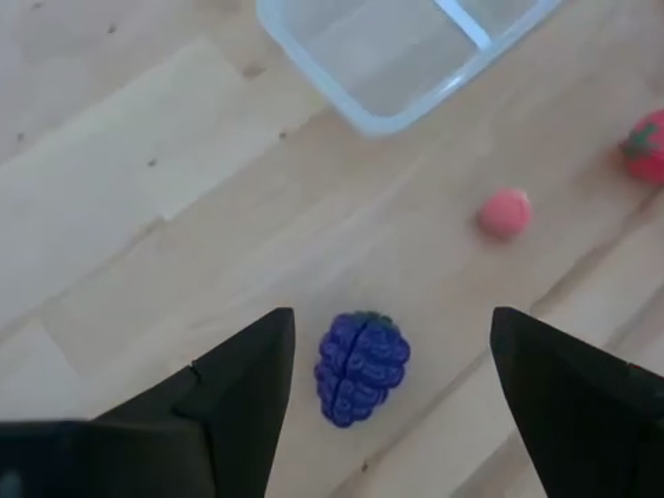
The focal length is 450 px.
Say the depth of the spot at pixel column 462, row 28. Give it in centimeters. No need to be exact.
32 centimeters
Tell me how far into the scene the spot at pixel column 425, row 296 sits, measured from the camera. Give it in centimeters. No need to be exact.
28 centimeters
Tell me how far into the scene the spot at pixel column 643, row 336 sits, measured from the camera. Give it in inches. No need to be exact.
11 inches
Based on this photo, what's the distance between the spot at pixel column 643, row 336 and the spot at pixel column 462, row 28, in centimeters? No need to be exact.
25 centimeters
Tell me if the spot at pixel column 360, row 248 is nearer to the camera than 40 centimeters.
Yes
